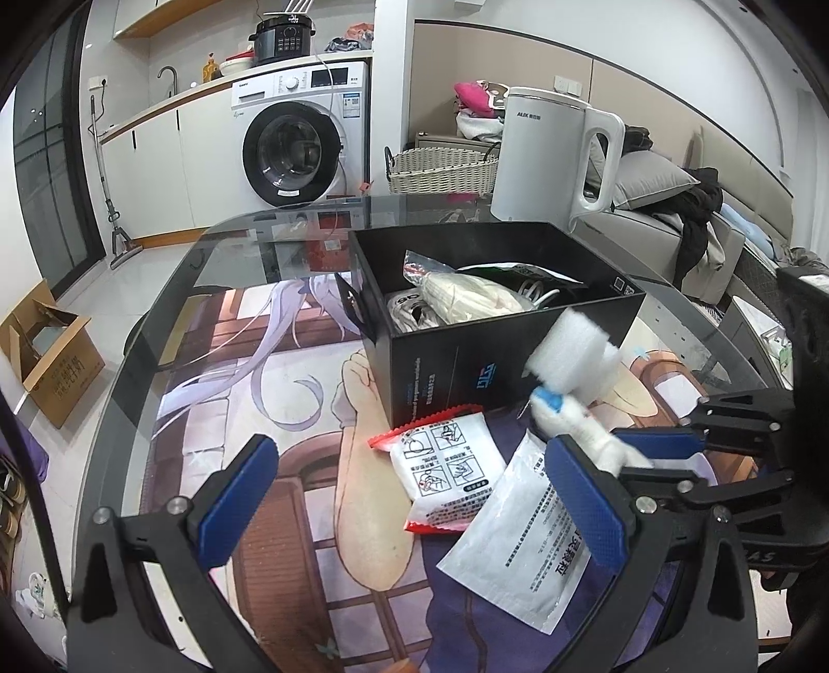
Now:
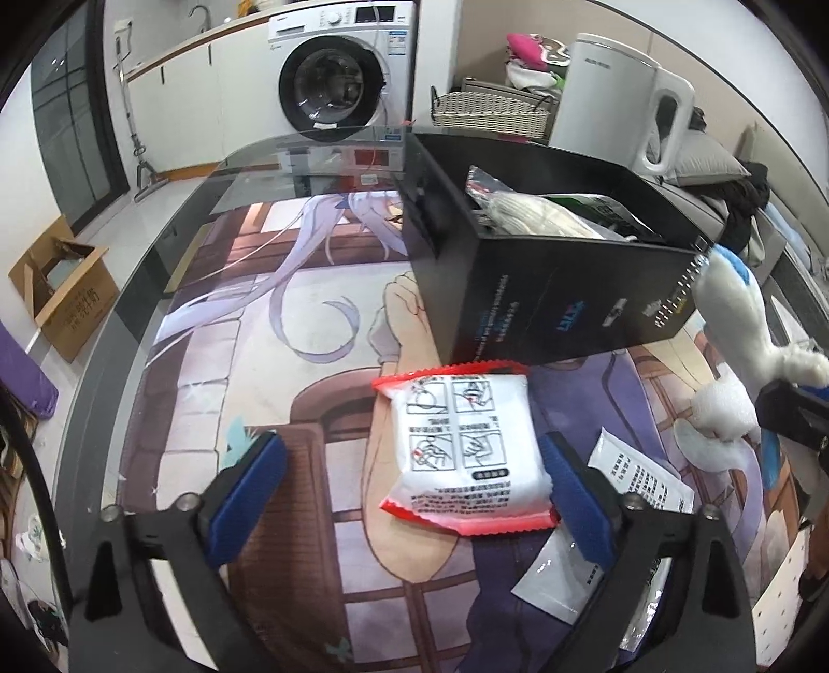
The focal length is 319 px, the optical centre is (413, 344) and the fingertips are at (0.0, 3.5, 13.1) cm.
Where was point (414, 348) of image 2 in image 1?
[368, 413]
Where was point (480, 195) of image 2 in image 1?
[415, 276]
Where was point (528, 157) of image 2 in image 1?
[455, 234]
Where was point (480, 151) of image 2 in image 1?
[411, 237]
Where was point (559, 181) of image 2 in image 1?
[485, 251]
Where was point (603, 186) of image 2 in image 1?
[529, 247]
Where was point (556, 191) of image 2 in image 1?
[482, 261]
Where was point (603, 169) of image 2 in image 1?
[526, 231]
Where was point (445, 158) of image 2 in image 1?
[377, 253]
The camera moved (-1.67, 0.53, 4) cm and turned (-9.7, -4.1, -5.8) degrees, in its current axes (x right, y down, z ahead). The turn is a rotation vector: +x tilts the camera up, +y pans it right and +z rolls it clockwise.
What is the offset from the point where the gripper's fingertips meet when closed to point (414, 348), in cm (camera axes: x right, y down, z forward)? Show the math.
Same point in image 1: (368, 413)
Lens distortion: too large to triangulate
Estimated depth ~ 15.3 cm
Right of the camera = (x - centre x) * depth / focal length = (414 - 413) * 15.3 / 319 = 0.0 cm
Down from the camera = (y - centre y) * depth / focal length = (348 - 344) * 15.3 / 319 = 0.2 cm
From the fingertips = (right, down, depth) - fingertips = (0.0, 0.2, 15.3) - (0.0, 3.5, 13.1) = (0.0, -3.3, 2.2) cm
Between the fingers? no
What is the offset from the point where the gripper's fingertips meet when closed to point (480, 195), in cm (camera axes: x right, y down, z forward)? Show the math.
Same point in image 1: (415, 276)
Lens distortion: too large to triangulate
Estimated depth ~ 17.3 cm
Right of the camera ~ 4.0 cm
Down from the camera ~ -8.9 cm
From the fingertips = (right, down, depth) - fingertips = (4.0, -8.9, 17.3) - (0.0, 3.5, 13.1) = (4.0, -12.4, 4.2) cm
Between the fingers? no
